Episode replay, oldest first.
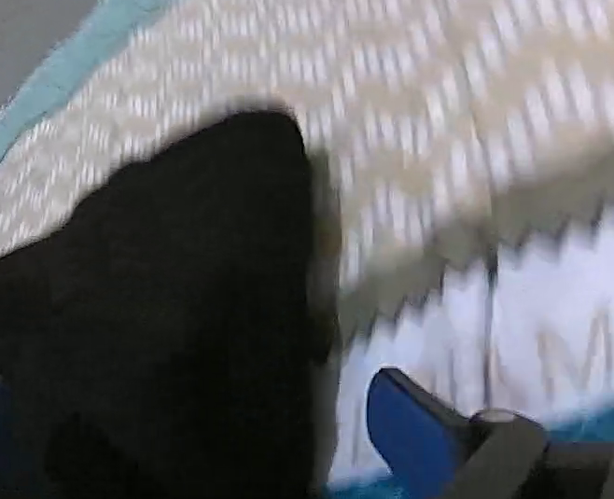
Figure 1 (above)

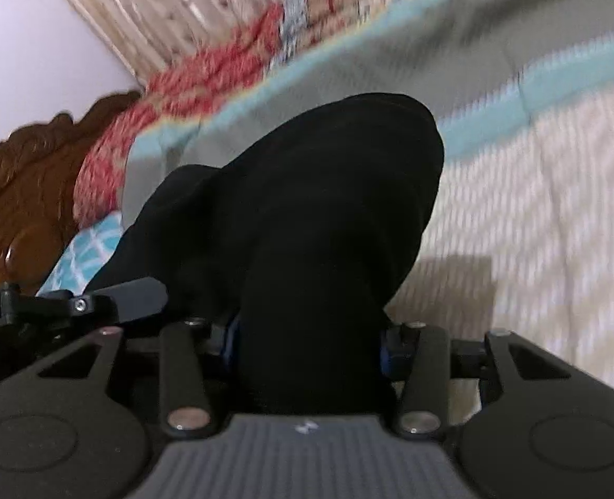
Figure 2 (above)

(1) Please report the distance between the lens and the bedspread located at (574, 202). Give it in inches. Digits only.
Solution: 8.5
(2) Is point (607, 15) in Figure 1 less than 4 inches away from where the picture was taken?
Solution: no
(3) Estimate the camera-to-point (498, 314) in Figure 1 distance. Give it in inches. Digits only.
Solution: 6.5
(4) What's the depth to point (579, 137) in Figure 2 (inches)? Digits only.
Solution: 9.6
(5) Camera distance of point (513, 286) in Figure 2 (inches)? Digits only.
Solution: 8.8
